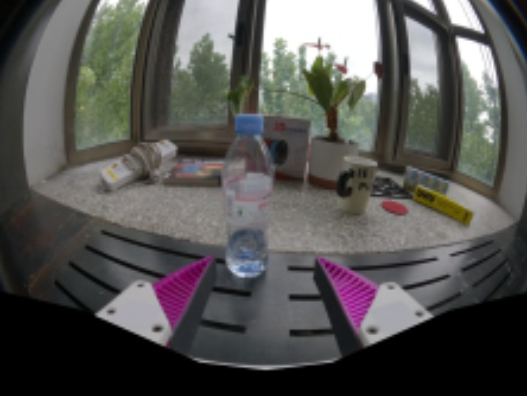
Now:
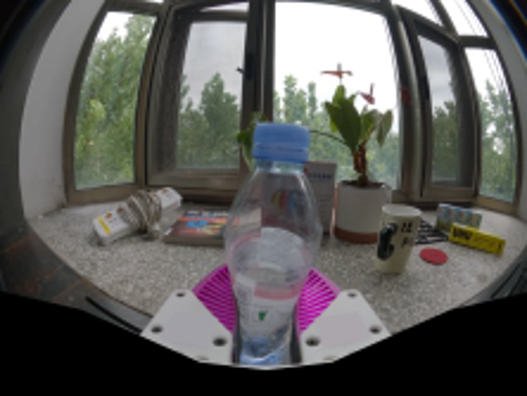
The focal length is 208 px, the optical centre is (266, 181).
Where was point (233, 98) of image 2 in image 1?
[222, 58]
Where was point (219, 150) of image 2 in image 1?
[206, 108]
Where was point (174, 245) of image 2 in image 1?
[172, 186]
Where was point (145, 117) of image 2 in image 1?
[142, 79]
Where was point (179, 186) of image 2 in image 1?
[172, 139]
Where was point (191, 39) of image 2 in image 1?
[186, 7]
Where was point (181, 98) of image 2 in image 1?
[174, 60]
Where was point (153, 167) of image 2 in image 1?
[148, 123]
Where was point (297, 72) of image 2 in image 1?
[285, 40]
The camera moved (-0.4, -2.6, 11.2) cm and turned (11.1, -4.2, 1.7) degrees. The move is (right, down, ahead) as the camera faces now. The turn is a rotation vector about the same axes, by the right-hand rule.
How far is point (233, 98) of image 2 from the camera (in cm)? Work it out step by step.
Same point in image 1: (222, 58)
Lens distortion: too large to triangulate
Depth ≈ 85.6 cm
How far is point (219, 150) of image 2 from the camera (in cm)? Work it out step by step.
Same point in image 1: (206, 108)
Lens distortion: too large to triangulate
Depth ≈ 89.7 cm
